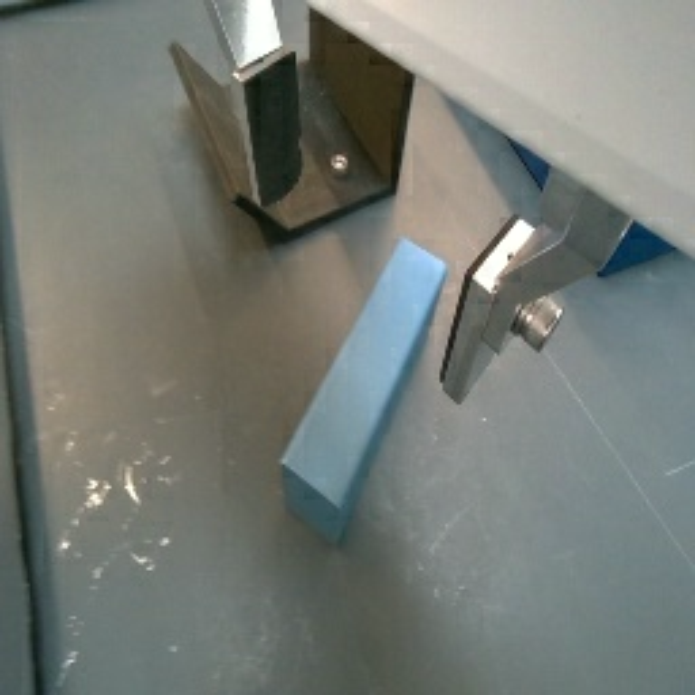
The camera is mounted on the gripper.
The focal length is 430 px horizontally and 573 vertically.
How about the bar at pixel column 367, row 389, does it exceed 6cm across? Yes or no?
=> no
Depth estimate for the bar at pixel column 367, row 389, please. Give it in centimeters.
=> 16.6
